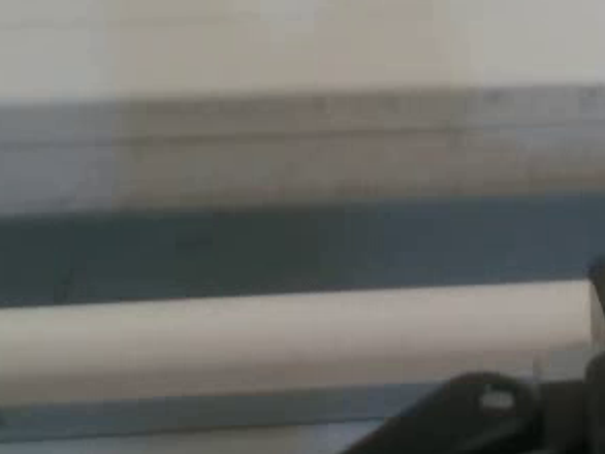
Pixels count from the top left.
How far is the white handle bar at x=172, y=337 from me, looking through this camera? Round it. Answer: 27 cm
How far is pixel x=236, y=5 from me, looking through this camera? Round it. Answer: 28 cm
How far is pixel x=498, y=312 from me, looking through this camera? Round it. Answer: 27 cm
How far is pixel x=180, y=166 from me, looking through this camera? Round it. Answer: 29 cm
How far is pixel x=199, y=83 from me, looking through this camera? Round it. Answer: 27 cm
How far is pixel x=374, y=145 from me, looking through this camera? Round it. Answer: 29 cm
